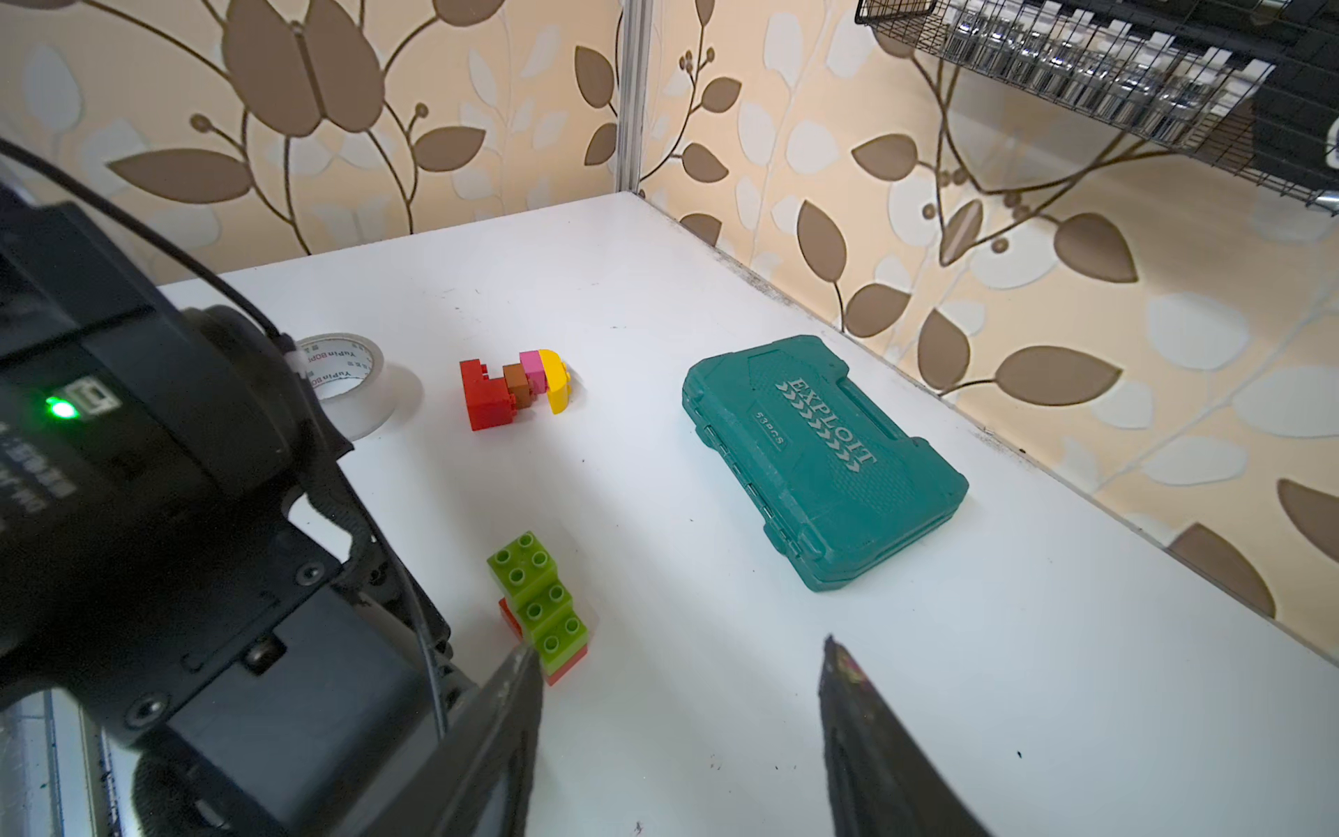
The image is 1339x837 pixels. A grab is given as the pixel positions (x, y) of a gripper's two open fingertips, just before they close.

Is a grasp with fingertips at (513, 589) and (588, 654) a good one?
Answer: No

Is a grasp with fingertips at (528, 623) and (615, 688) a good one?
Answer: No

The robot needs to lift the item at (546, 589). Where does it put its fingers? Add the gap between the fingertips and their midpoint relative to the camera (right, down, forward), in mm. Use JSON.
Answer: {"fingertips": [[502, 633], [573, 578]], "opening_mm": 57, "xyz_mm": [-98, 126, 325]}

